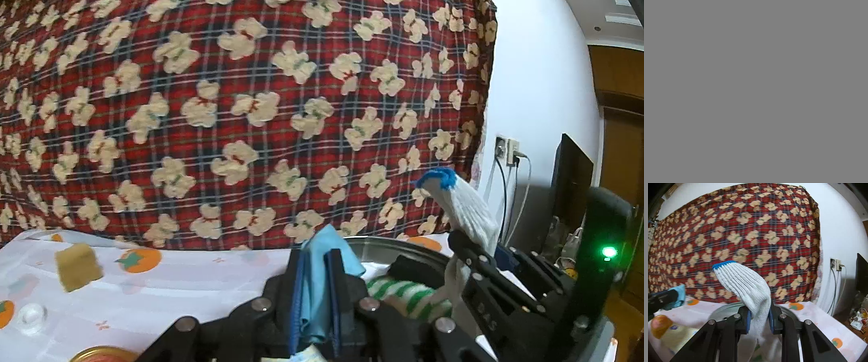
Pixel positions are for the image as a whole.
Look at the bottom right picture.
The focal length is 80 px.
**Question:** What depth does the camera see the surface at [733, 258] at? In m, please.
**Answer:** 0.376 meters

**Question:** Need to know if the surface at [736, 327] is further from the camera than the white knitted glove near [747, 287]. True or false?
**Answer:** false

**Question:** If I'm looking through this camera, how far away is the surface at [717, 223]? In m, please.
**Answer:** 0.336 meters

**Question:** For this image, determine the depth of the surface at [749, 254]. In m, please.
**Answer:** 0.385 meters

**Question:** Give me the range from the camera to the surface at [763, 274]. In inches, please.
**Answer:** 16.5 inches

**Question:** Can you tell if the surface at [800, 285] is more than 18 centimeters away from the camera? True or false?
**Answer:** true

